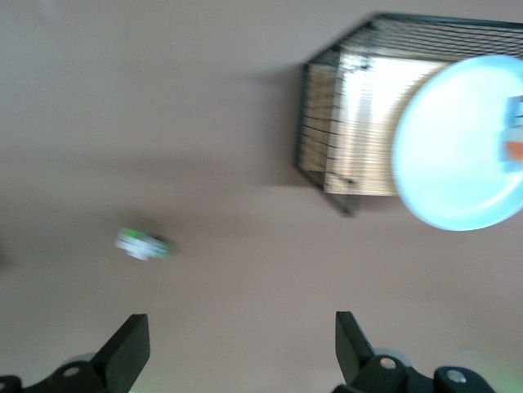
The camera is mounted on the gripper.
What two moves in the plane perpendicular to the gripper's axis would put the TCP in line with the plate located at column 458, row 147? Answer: It's 22.6 cm to the right and 10.4 cm up in the gripper's frame.
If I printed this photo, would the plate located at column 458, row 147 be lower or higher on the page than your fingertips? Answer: In the photo, the plate located at column 458, row 147 appears higher than the fingertips.
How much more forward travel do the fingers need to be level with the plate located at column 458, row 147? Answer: That'd be 19.5 cm.
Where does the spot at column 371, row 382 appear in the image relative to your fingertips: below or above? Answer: The spot at column 371, row 382 appears below the fingertips in the image.
